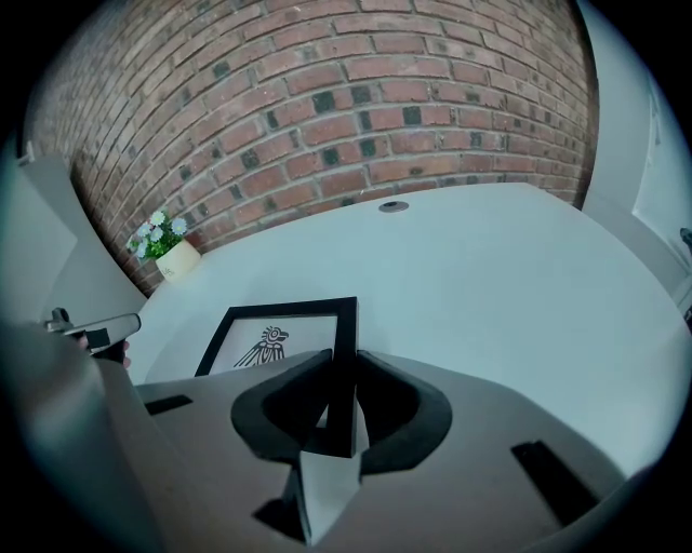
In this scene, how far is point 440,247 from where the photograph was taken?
0.625 feet

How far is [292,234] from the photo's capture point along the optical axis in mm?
319

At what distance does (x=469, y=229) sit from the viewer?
20.4cm

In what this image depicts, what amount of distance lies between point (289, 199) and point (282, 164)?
0.082 m

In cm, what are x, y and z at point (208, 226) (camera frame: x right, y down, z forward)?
(-39.7, -13.7, 38.1)

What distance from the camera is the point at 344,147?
300 mm

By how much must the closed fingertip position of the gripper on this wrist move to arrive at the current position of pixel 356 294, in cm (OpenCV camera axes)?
(1.8, -3.1, 6.4)

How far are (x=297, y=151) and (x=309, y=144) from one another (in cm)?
3.0

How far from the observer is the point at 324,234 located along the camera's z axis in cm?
28.4

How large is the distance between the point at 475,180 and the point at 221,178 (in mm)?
662

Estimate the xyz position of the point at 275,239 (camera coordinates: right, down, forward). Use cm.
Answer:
(-14.9, -7.3, 32.6)

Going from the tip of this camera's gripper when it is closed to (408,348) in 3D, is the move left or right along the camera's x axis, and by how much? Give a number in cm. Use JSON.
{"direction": "right", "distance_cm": 5.6}

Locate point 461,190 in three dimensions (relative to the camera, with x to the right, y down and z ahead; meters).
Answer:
(0.269, -0.194, 0.311)

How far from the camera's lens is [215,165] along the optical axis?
0.932 feet

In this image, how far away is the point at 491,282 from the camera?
0.136m

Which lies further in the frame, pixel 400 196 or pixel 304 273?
pixel 400 196

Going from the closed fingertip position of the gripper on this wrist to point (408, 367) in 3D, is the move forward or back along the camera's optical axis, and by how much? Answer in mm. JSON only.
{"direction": "back", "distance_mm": 24}

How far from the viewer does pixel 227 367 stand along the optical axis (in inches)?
4.76

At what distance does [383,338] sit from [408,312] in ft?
0.111

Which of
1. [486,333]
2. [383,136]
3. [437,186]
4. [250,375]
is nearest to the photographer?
[250,375]

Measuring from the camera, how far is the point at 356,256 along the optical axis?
0.218 m

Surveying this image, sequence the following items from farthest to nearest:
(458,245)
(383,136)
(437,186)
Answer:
(437,186) > (383,136) > (458,245)

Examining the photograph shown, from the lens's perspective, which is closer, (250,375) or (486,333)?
(250,375)

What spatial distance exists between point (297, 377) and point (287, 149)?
0.402 meters

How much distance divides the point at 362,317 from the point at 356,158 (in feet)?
1.117

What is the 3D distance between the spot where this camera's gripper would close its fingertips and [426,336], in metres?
0.074

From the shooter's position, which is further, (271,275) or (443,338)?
(271,275)
